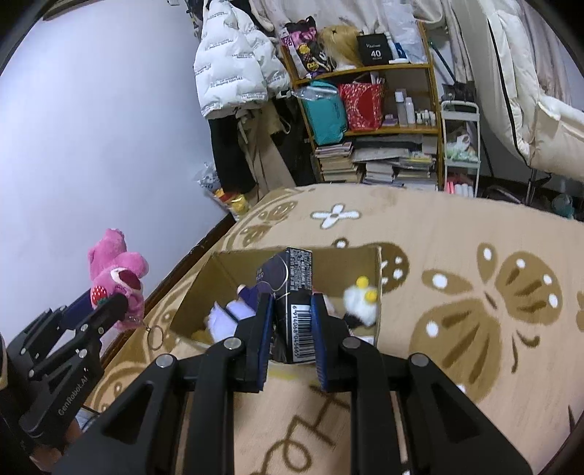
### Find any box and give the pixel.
<204, 289>

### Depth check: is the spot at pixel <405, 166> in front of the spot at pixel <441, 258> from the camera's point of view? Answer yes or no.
no

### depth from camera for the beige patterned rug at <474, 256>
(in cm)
30.0 centimeters

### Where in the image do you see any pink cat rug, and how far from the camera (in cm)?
no pink cat rug in this image

